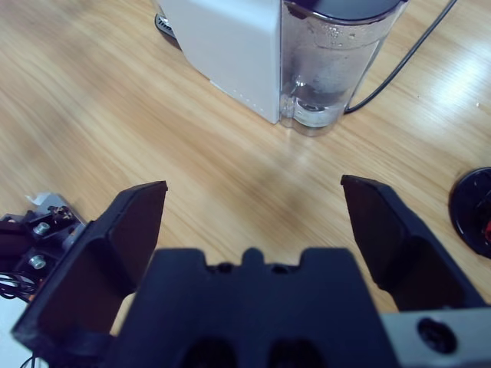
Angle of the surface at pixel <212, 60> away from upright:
1 deg
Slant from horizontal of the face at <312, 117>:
90 deg
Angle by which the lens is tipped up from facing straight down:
17 deg
